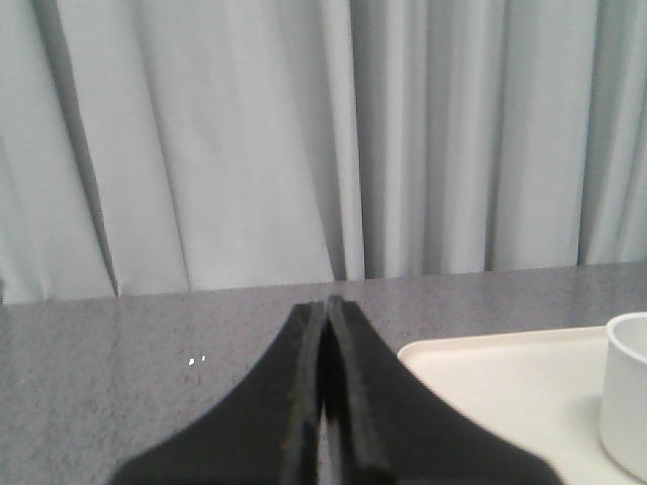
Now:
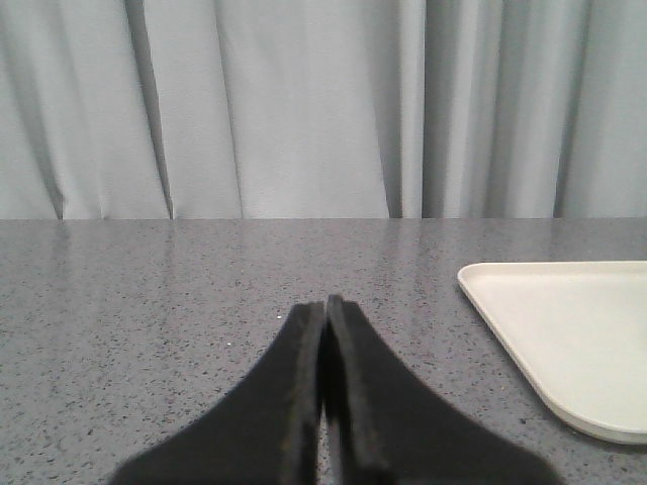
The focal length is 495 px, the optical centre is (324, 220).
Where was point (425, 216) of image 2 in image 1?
[368, 277]
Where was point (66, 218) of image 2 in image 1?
[7, 303]
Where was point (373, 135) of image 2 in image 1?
[315, 204]
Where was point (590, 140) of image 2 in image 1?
[514, 198]
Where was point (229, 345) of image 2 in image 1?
hidden
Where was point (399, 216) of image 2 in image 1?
[344, 279]
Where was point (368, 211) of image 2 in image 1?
[313, 276]
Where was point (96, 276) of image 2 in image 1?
[41, 378]
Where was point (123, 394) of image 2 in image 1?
out of view
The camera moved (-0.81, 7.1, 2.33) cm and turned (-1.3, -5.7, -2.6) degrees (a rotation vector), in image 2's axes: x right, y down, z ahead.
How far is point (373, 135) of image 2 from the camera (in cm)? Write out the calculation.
Match in image 1: (315, 204)
Lens distortion: small
Corrected for the turn = (315, 204) rotated by (1.3, 5.7, 2.6) degrees = (365, 193)
Parallax in y = 193 - 135 = 58 px
Pixels from centre = 193 - 220 = -27 px
Depth = (focal length × move down - pixels from centre × move ahead) / parallax = (495 × 7.1 - (-27) × 2.33) / 58 = (3514.5 - (-62.91)) / 58 = 3577.41 / 58 = 61.7 cm
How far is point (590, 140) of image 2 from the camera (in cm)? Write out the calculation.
Match in image 1: (514, 198)
Lens distortion: small
Corrected for the turn = (514, 198) rotated by (1.3, 5.7, 2.6) degrees = (574, 196)
Parallax in y = 196 - 140 = 56 px
Pixels from centre = 196 - 220 = -24 px
Depth = (focal length × move down - pixels from centre × move ahead) / parallax = (495 × 7.1 - (-24) × 2.33) / 56 = (3514.5 - (-55.92)) / 56 = 3570.42 / 56 = 63.8 cm
